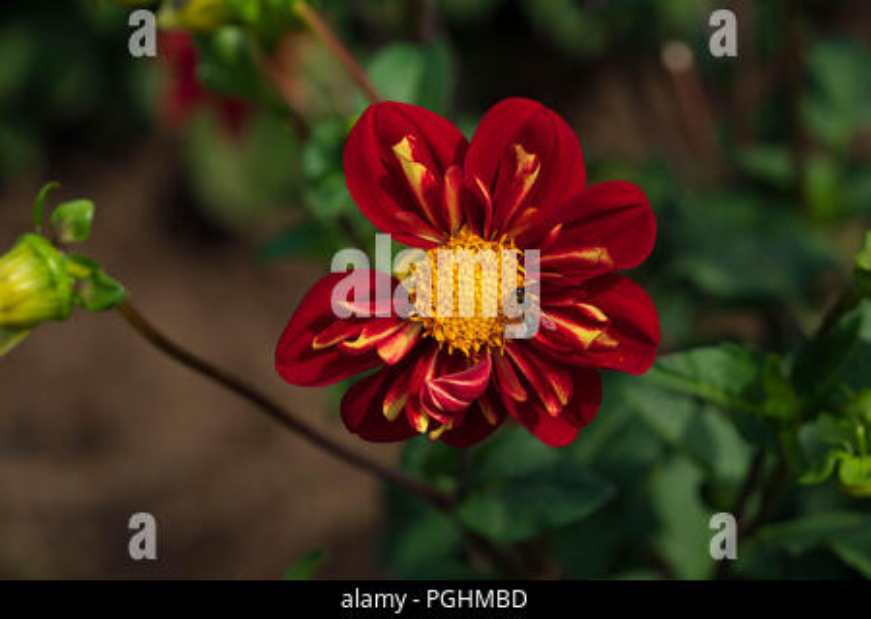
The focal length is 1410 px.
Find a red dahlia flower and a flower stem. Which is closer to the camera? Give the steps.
Red dahlia flower: pixel (473, 219), depth ~ 28.3 cm
Flower stem: pixel (279, 411), depth ~ 31.3 cm
Comparison: 28.3 < 31.3
Closer: red dahlia flower
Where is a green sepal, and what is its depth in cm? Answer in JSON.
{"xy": [93, 285], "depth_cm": 29.4}
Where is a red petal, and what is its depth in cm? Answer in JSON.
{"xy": [523, 163], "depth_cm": 27.4}
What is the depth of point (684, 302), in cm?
44.5
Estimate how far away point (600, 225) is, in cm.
27.2
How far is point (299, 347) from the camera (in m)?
0.273
